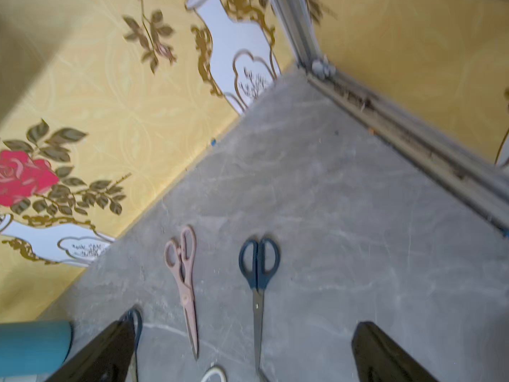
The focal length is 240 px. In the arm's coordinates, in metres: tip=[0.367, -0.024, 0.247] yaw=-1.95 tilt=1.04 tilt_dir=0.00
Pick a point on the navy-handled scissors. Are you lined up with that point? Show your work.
Navy-handled scissors: at (257, 277)
Spot straight below the gripper: (351, 331)
Offset right in the image ~ -0.115 m
Offset up in the image ~ 0.065 m
Image right, in the arm's axes = (cos(yaw), sin(yaw)) = (cos(-1.95), sin(-1.95)) = (-0.370, -0.929)
Image up, in the arm's axes = (-sin(yaw), cos(yaw)) = (0.929, -0.370)
Move = offset right * image right + offset up * image up = -0.115 * (-0.370, -0.929) + 0.065 * (0.929, -0.370) = (0.103, 0.083) m
Target = tip + move = (0.367, -0.024) + (0.103, 0.083) = (0.470, 0.059) m
Length of the move = sqrt(0.103**2 + 0.083**2) = 0.132 m
Lined up (within 0.02 m)? 0.132 >= 0.02, so no
